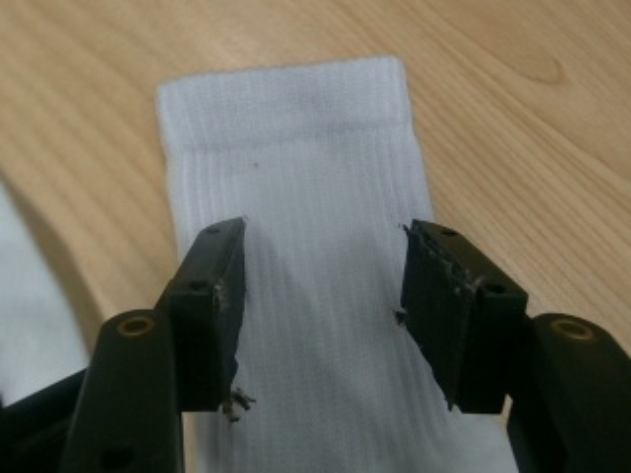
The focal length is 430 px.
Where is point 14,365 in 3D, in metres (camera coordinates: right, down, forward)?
(-0.069, 0.029, 0.092)

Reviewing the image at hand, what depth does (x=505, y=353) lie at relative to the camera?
0.237ft

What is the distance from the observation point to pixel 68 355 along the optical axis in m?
0.095

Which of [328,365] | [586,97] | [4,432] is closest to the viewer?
[4,432]

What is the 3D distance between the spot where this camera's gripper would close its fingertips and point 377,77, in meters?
0.060

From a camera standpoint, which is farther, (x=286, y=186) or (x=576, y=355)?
(x=286, y=186)

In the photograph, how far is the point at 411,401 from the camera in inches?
3.80

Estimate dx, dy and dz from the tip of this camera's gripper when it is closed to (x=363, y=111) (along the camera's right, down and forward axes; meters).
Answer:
(0.014, -0.043, 0.015)

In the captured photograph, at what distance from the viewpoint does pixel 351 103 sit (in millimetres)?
127

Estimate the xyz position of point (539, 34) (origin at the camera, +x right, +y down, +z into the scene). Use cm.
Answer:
(7.4, -6.7, 14.7)

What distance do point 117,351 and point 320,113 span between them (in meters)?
0.087

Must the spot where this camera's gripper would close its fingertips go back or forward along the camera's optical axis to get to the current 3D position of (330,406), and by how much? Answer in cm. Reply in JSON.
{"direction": "back", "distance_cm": 1.9}

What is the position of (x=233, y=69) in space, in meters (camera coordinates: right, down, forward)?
(-0.024, -0.049, 0.125)

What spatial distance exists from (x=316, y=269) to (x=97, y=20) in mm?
99

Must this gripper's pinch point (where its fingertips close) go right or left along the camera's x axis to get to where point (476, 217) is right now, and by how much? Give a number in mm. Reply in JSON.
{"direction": "right", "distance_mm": 46}

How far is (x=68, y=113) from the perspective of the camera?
11.5cm

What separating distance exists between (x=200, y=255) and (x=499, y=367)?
0.055 metres

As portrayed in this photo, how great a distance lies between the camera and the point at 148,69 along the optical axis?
0.399 ft

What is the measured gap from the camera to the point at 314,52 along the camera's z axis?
13.2cm

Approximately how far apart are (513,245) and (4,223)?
0.453 ft

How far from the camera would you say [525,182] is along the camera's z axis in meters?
0.134

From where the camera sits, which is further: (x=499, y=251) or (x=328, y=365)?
(x=499, y=251)

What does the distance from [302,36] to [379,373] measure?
0.101m

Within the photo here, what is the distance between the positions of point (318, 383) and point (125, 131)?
0.085 m

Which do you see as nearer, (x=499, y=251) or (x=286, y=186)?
(x=286, y=186)

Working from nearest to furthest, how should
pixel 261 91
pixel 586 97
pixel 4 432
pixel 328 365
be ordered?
pixel 4 432
pixel 328 365
pixel 261 91
pixel 586 97

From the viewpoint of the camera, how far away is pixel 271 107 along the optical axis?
0.364ft
